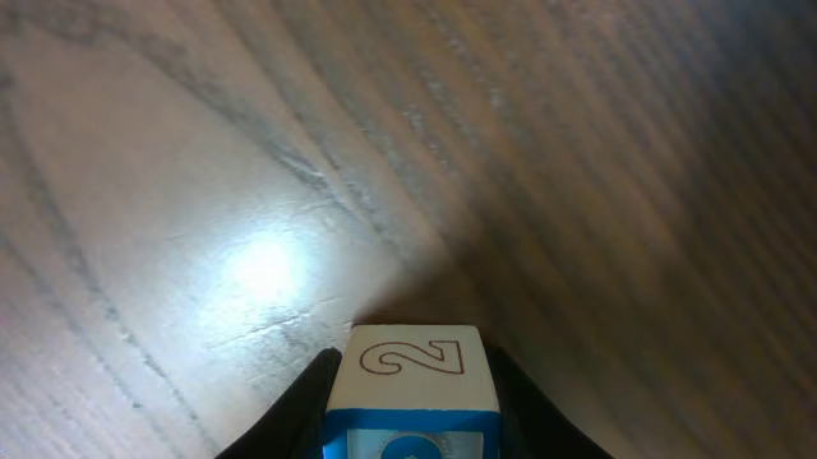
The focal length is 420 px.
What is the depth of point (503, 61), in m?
0.08
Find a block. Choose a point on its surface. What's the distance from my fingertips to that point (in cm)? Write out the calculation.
Where the fingertips would meet: pixel (403, 379), depth ≈ 9.5 cm
Block: pixel (412, 407), depth ≈ 7.0 cm
Ahead = object depth - fingertip depth = 7.0 - 9.5 = -2.5 cm
Right of the fingertips ≈ 0.2 cm
Down from the fingertips ≈ -0.4 cm
Straight-line distance = √(ahead² + right² + down²) = √((-2.5)² + 0.2² + (-0.4)²) = 2.5 cm
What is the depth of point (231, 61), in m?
0.09
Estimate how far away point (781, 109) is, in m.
0.08
